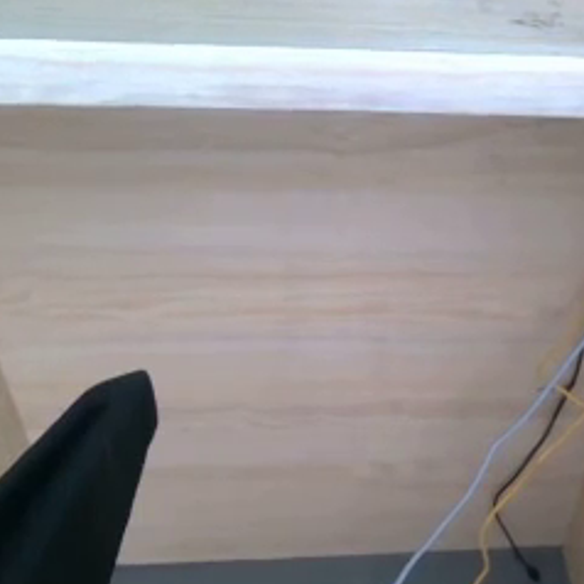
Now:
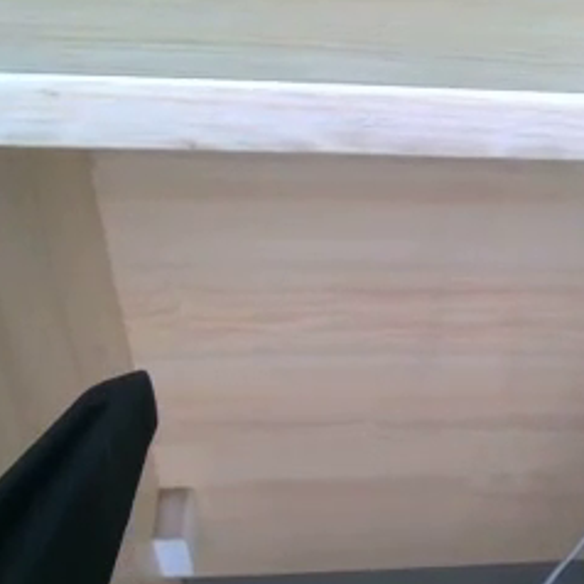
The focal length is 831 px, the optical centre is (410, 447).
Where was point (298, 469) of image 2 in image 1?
[176, 455]
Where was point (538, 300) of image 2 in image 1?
[390, 284]
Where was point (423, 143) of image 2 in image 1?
out of view
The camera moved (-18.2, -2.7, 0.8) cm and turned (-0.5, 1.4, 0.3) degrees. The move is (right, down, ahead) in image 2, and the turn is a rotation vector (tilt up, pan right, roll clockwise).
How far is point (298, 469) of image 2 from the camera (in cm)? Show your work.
Match in image 1: (176, 455)
Lens distortion: small
With the camera's turn undone = (176, 455) rotated by (0.5, -1.4, -0.3) degrees = (154, 449)
Shift in x = 154 − 298 = -144 px
Pixels from centre = 154 − 410 = -256 px
Depth = (focal length × move right − pixels from centre × move ahead) / shift = (831 × (-18.2) − (-256) × 0.8) / (-144) = (-15124.2 − (-204.8)) / (-144) = -14919.4 / (-144) = 103.6 cm
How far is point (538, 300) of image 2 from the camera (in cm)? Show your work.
Match in image 1: (390, 284)
Lens distortion: small
With the camera's turn undone = (390, 284) rotated by (0.5, -1.4, -0.3) degrees = (369, 276)
Shift in x = 369 − 538 = -169 px
Pixels from centre = 369 − 410 = -41 px
Depth = (focal length × move right − pixels from centre × move ahead) / shift = (831 × (-18.2) − (-41) × 0.8) / (-169) = (-15124.2 − (-32.8)) / (-169) = -15091.4 / (-169) = 89.3 cm
